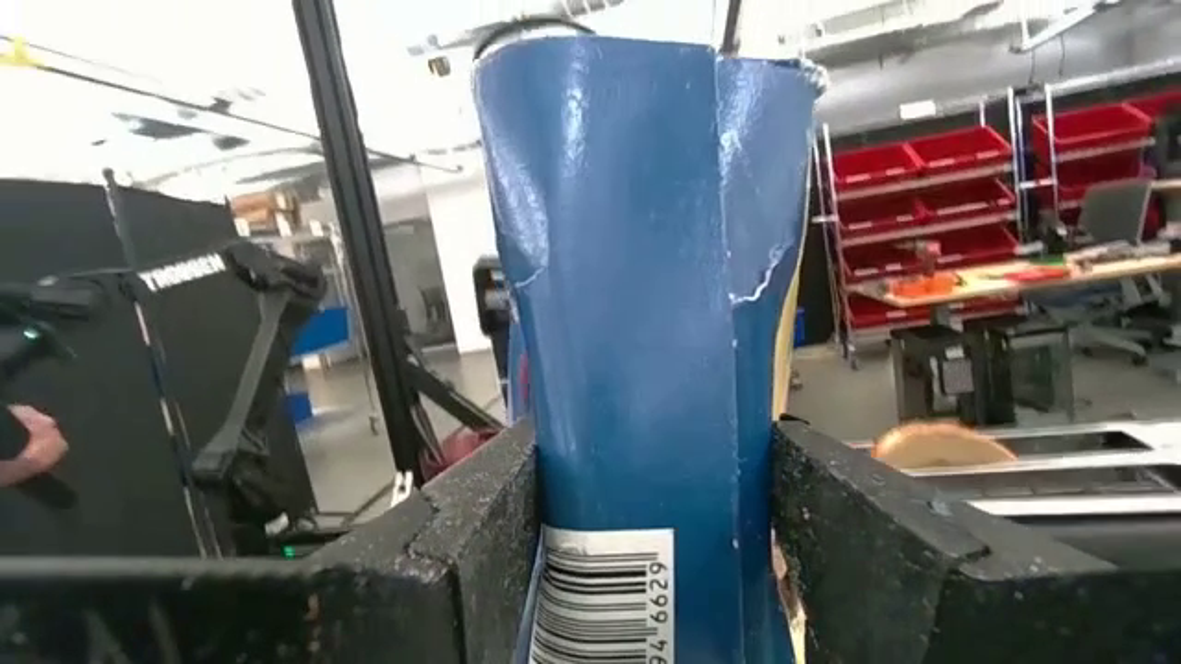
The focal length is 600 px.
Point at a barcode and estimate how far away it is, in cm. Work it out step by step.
Position in the image: (609, 591)
Opposite edges: (536, 595), (674, 595)
Size in pixels = 674 − 536 = 138 px
True size ≈ 2.1 cm
Depth = focal length × true size ÷ size in pixels = 600 × 2.1 ÷ 138 = 9.1 cm
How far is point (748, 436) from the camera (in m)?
0.09
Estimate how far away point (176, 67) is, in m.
3.58
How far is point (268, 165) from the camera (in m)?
4.22
